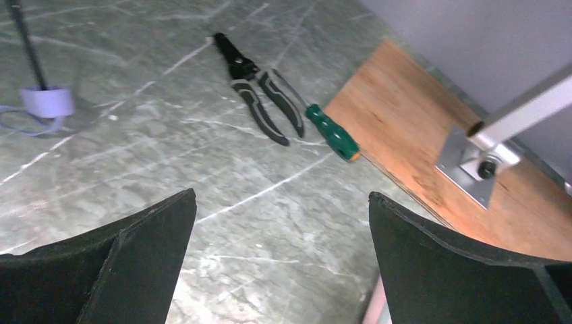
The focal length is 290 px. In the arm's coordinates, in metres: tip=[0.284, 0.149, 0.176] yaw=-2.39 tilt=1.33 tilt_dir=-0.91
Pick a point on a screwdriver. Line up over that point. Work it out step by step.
Screwdriver: at (340, 141)
Spot straight below the gripper: (231, 247)
Gap right in the image ≈ 0.121 m
Gap up in the image ≈ 0.132 m
Image right, in the arm's axes = (cos(yaw), sin(yaw)) = (cos(-2.39), sin(-2.39)) = (-0.731, -0.683)
Image up, in the arm's axes = (-sin(yaw), cos(yaw)) = (0.683, -0.731)
Move = gap right × image right + gap up × image up = 0.121 × (-0.731, -0.683) + 0.132 × (0.683, -0.731) = (0.002, -0.179) m
New position = tip + move = (0.284, 0.149) + (0.002, -0.179) = (0.286, -0.030) m
Length of the move = √(0.002² + (-0.179)²) = 0.179 m
Lined up before moving (within 0.02 m)? 0.179 ≥ 0.02, so no
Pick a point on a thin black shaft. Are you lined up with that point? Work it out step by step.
Thin black shaft: at (20, 25)
Spot straight below the gripper: (231, 247)
Gap right in the image ≈ -0.200 m
Gap up in the image ≈ 0.158 m
Image right, in the arm's axes = (cos(yaw), sin(yaw)) = (cos(-2.39), sin(-2.39)) = (-0.731, -0.683)
Image up, in the arm's axes = (-sin(yaw), cos(yaw)) = (0.683, -0.731)
Move = gap right × image right + gap up × image up = -0.200 × (-0.731, -0.683) + 0.158 × (0.683, -0.731) = (0.254, 0.021) m
New position = tip + move = (0.284, 0.149) + (0.254, 0.021) = (0.538, 0.170) m
Length of the move = √(0.254² + 0.021²) = 0.255 m
Lined up (within 0.02 m)? 0.255 ≥ 0.02, so no
